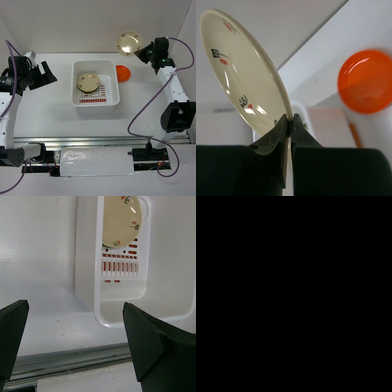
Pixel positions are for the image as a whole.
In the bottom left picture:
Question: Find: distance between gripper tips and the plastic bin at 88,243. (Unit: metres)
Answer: 0.21m.

